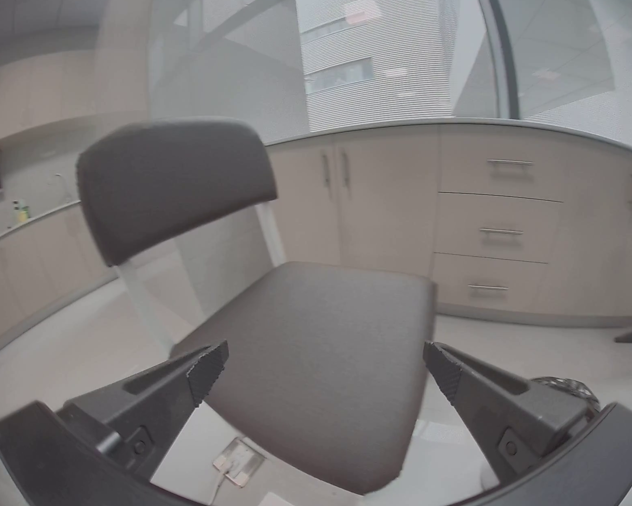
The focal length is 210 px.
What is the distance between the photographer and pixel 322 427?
0.179 metres

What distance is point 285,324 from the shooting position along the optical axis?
33.2 centimetres

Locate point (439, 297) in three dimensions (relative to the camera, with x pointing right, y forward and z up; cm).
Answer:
(50.4, 77.4, -18.7)

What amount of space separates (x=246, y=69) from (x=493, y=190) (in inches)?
45.80

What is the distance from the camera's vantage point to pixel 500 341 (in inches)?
24.85

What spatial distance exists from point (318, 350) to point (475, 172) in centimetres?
67.2

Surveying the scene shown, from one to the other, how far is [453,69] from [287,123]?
0.955 m

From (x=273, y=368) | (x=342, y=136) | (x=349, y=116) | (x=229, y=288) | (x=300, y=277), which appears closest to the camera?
(x=273, y=368)

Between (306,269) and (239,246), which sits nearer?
(306,269)

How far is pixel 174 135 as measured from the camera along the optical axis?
27.6cm

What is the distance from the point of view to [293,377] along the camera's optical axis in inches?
9.49

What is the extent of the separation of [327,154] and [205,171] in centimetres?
51.6

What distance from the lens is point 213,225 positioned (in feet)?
2.625

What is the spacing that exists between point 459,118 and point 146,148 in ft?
2.530

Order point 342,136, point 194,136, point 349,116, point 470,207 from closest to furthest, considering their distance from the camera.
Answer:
point 194,136
point 470,207
point 342,136
point 349,116

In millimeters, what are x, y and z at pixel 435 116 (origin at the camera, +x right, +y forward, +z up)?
(631, 880, 714)

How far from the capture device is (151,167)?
255 millimetres

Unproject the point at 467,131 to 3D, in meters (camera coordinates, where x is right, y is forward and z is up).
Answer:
(0.457, 0.483, 0.362)

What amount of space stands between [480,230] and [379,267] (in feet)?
1.340

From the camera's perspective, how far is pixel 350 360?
255mm

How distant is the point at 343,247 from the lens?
2.904ft

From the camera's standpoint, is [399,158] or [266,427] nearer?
[266,427]

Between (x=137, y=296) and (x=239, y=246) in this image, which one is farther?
(x=239, y=246)
